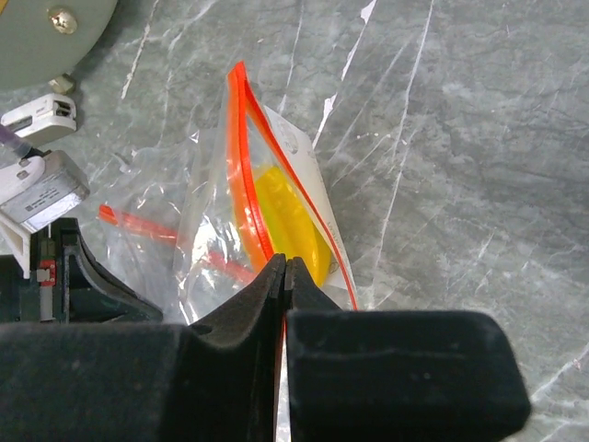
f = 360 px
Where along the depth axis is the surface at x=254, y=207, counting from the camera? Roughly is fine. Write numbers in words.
Seventeen centimetres.
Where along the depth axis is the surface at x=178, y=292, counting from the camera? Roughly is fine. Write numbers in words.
Thirty-three centimetres.
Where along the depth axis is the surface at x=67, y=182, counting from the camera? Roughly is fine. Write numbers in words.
Twenty-one centimetres.
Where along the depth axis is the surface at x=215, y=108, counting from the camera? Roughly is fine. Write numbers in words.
Thirty-two centimetres.
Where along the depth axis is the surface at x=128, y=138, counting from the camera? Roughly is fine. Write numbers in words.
Thirty-seven centimetres.
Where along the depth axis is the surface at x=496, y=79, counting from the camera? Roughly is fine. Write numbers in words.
Twenty-three centimetres.
